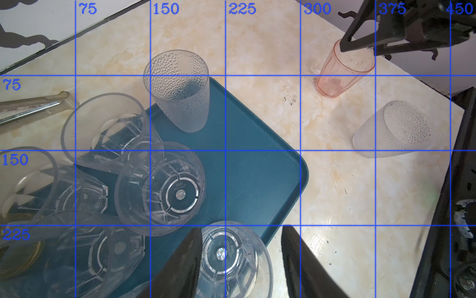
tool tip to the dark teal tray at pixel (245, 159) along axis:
16.9 cm
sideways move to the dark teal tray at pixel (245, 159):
right 1.0 cm
